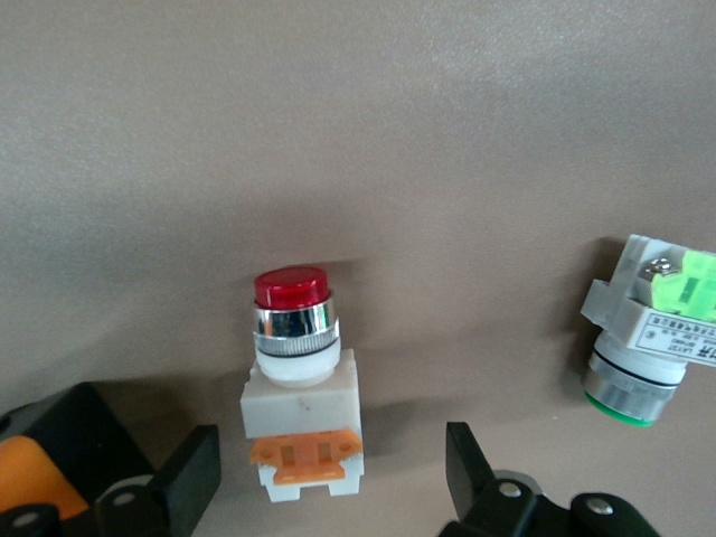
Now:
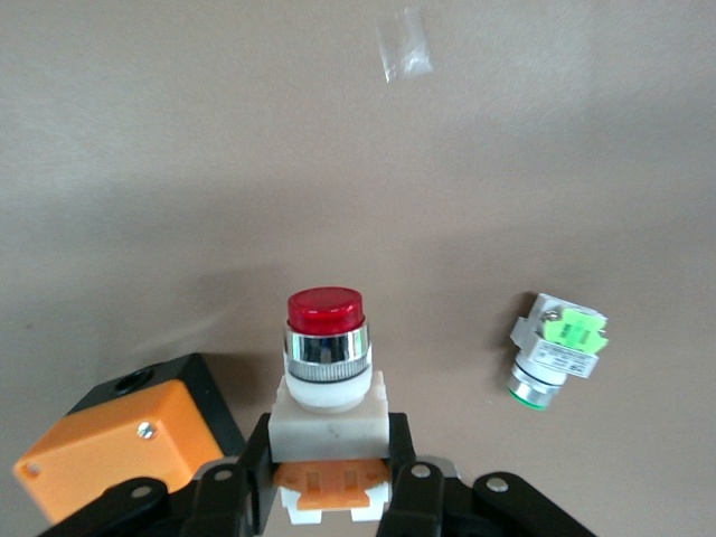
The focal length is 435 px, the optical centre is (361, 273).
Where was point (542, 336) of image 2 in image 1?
[647, 303]
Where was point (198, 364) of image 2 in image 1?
[86, 399]
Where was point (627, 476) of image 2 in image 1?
out of view
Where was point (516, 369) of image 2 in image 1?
[599, 364]
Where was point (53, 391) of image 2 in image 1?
out of view
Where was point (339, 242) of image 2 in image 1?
[290, 179]
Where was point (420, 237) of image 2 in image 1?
[423, 160]
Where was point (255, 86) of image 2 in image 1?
out of view
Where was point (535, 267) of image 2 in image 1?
[614, 196]
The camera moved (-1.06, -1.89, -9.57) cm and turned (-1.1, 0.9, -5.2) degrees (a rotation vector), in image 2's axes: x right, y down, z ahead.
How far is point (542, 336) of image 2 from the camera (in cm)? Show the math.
Match in image 1: (647, 303)
Lens distortion: small
Corrected for the turn = (647, 303) rotated by (1.1, -0.9, 5.2) degrees = (633, 320)
Shift in x = 633 − 542 = 91 px
Pixels from centre = 633 − 361 = 272 px
Depth = (focal length × move right − pixels from centre × move ahead) ÷ shift = (435 × (-1.06) − 272 × (-9.57)) ÷ 91 = (-461.1 − (-2603.04)) ÷ 91 = 2141.94 ÷ 91 = 23.5 cm
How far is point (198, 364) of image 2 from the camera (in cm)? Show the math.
Match in image 1: (86, 399)
Lens distortion: small
Corrected for the turn = (86, 399) rotated by (1.1, -0.9, 5.2) degrees = (68, 365)
Shift in x = 68 − 198 = -130 px
Pixels from centre = 68 − 361 = -293 px
Depth = (focal length × move right − pixels from centre × move ahead) ÷ shift = (435 × (-1.06) − (-293) × (-9.57)) ÷ (-130) = (-461.1 − 2804.01) ÷ (-130) = -3265.11 ÷ (-130) = 25.1 cm
